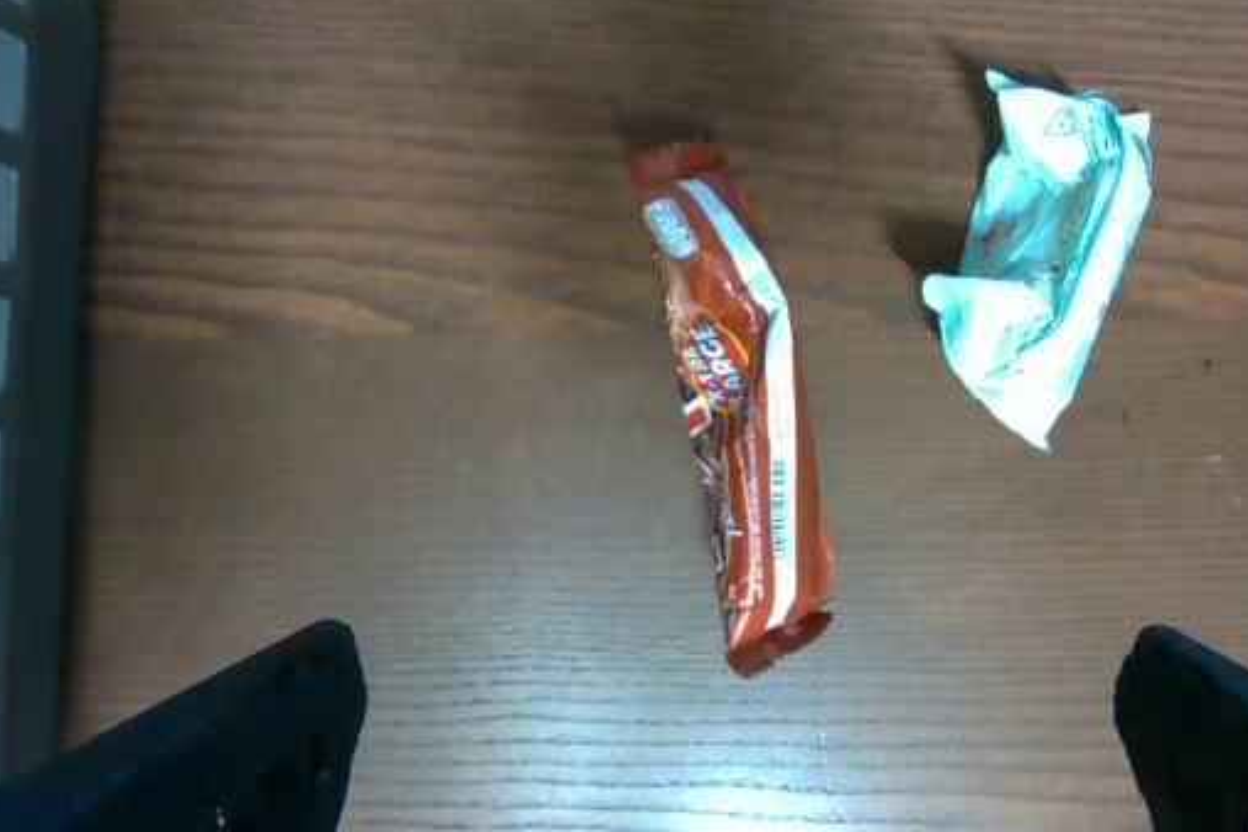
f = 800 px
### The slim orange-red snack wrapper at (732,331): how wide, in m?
0.042 metres

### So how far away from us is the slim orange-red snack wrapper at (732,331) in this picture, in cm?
25.8 centimetres

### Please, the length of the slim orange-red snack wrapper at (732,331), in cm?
16.8 centimetres

